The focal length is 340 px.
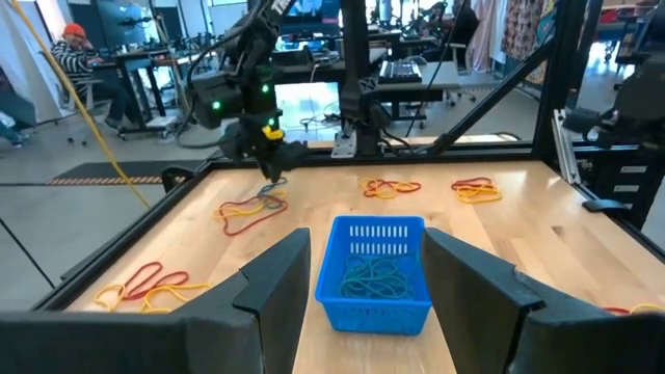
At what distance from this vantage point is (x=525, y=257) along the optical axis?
0.429 meters

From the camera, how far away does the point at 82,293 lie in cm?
43.0

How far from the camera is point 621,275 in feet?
1.267

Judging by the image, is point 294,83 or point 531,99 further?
point 531,99

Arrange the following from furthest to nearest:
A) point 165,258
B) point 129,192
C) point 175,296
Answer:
1. point 129,192
2. point 165,258
3. point 175,296

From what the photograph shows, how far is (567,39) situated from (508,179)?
0.263 meters

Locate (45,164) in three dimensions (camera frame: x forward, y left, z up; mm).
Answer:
(3554, 3096, 275)

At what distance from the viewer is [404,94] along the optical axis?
1192 millimetres

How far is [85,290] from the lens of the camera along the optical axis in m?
0.436

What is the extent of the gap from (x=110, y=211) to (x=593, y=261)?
2.935 metres

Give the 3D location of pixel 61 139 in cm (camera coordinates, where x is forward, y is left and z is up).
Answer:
(439.5, 360.9, 66.9)

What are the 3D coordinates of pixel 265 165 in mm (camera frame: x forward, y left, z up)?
(621, 128, 45)

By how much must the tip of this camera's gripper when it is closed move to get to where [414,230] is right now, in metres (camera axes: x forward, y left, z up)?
(0.316, -0.089, -0.031)

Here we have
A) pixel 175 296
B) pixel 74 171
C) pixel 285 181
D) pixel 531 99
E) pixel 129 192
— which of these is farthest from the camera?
pixel 531 99

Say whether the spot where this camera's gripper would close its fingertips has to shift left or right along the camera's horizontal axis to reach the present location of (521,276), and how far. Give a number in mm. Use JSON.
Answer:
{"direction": "right", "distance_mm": 30}

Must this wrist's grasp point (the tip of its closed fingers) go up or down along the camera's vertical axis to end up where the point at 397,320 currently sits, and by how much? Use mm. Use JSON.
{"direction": "down", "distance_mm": 105}

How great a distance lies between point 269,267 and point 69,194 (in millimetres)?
3603

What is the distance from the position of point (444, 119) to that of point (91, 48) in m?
4.027

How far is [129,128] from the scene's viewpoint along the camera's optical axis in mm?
4136

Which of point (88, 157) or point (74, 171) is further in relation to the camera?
point (88, 157)

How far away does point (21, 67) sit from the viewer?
4.590m

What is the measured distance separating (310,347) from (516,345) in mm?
307

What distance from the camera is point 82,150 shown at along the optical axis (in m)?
3.903

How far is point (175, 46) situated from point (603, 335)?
513.9 cm

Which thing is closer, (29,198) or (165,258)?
(165,258)

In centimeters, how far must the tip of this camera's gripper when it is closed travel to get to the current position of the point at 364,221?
32.9

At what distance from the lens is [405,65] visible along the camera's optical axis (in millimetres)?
1366
